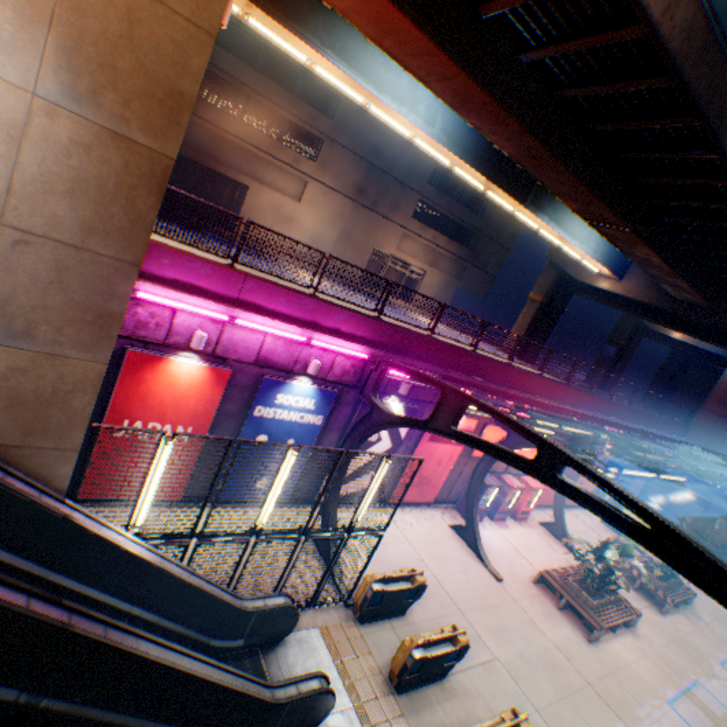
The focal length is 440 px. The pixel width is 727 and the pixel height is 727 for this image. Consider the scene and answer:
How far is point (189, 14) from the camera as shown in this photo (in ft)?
16.6

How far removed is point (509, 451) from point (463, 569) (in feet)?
29.8

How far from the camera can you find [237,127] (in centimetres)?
2767

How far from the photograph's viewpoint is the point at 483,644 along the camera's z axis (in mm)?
13242

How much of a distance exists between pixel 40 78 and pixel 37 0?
2.33 ft

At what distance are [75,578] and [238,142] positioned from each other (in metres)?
27.8

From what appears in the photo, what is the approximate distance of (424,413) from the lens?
16.8 metres

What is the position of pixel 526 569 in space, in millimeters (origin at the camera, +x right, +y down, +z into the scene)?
(6783, 8470, 18259)

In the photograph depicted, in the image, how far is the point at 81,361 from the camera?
20.3ft

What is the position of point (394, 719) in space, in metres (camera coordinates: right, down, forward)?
(0.70, 7.89, 9.94)

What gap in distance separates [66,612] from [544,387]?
62.5 feet

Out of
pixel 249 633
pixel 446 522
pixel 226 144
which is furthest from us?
pixel 226 144

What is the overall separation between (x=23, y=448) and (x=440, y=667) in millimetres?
10481

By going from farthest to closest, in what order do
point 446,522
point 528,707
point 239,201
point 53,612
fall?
point 239,201, point 446,522, point 528,707, point 53,612

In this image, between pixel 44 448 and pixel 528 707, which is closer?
pixel 44 448

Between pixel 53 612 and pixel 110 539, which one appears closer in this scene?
pixel 53 612

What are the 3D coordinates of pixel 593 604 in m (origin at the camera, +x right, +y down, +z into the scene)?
(8.57, 8.91, 16.37)

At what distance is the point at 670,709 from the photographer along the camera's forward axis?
1415cm

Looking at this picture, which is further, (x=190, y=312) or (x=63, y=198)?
(x=190, y=312)

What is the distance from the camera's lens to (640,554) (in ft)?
76.8

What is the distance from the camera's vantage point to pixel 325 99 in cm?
3043

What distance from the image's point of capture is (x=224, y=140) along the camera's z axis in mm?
27908

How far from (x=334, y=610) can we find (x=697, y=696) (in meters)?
13.8
